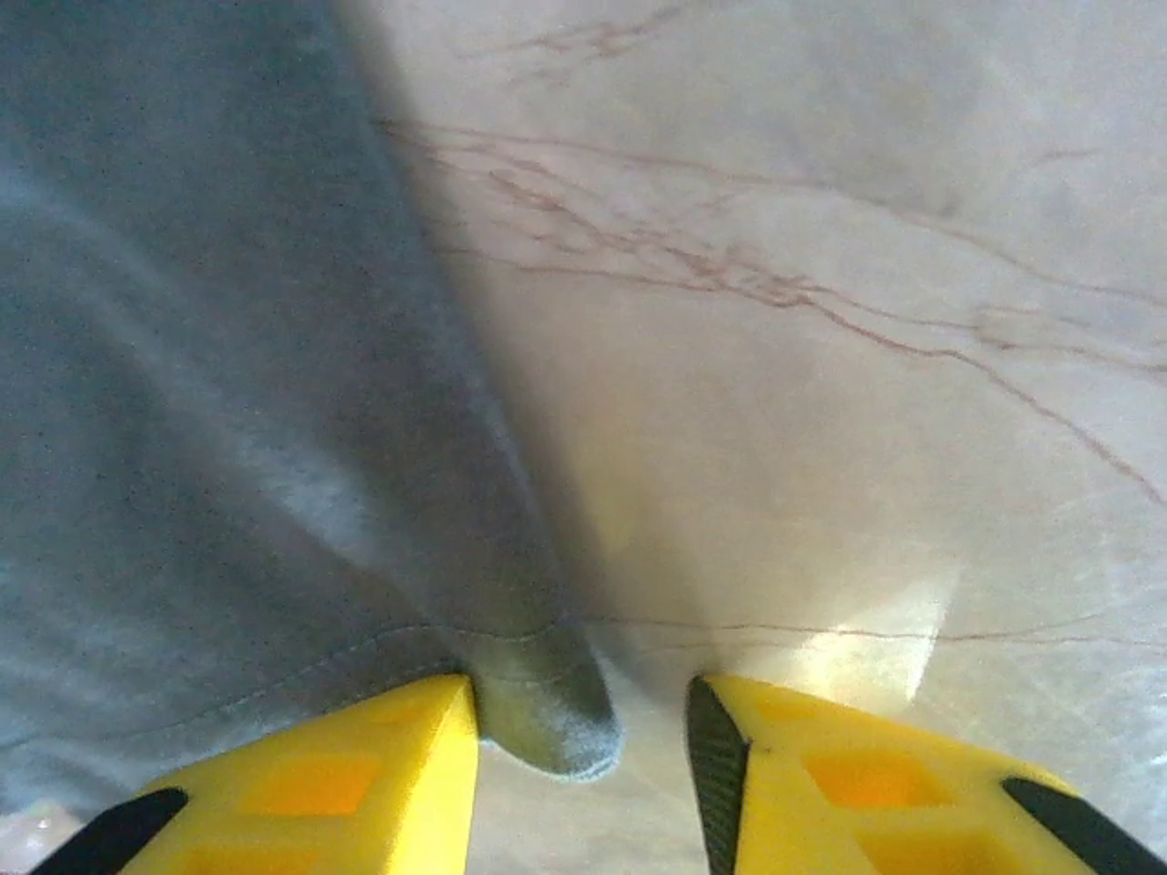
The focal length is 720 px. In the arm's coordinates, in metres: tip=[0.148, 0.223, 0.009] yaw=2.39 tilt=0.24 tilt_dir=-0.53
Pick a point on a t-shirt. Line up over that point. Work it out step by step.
T-shirt: at (239, 440)
Spot straight below the gripper: (586, 710)
Error right in the picture ≈ -0.038 m
Error up in the picture ≈ 0.039 m
Picture right, in the arm's axes = (cos(yaw), sin(yaw)) = (cos(2.39), sin(2.39)) = (-0.731, 0.683)
Picture up, in the arm's axes = (-sin(yaw), cos(yaw)) = (-0.683, -0.731)
Move = error right × picture right + error up × picture up = -0.038 × (-0.731, 0.683) + 0.039 × (-0.683, -0.731) = (0.001, -0.054) m
Target = tip + move = (0.148, 0.223) + (0.001, -0.054) = (0.149, 0.169) m
Distance to move = √(0.001² + (-0.054)²) = 0.054 m
Already lined up (within 0.02 m)? 0.054 ≥ 0.02, so no
